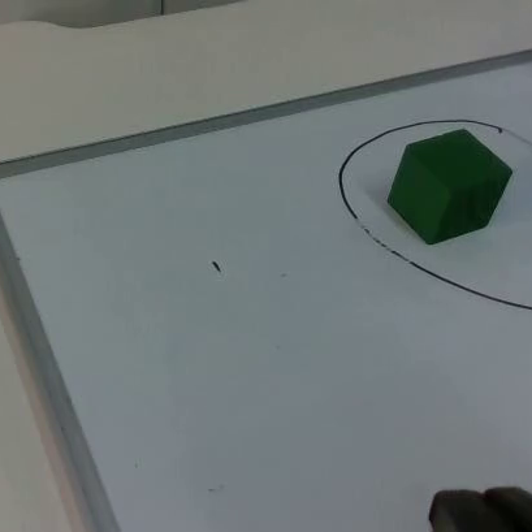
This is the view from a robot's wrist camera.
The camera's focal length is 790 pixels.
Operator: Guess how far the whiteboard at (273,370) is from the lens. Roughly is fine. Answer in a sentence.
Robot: The whiteboard at (273,370) appears at a camera distance of 47 centimeters.
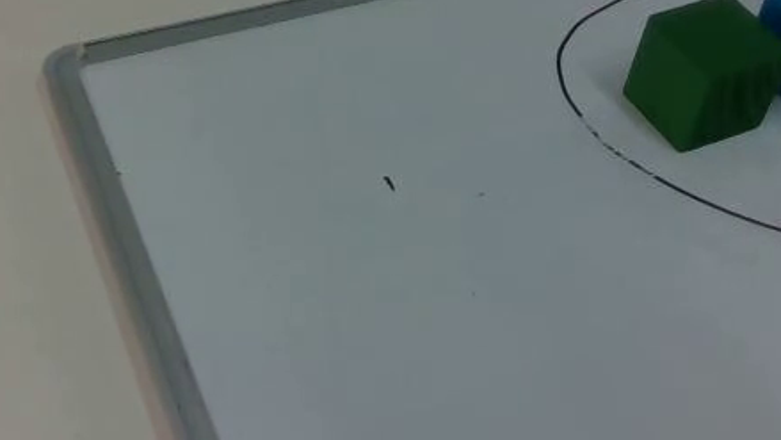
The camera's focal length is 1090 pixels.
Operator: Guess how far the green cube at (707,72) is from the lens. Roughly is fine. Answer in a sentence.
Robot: The green cube at (707,72) appears at a camera distance of 51 centimeters.
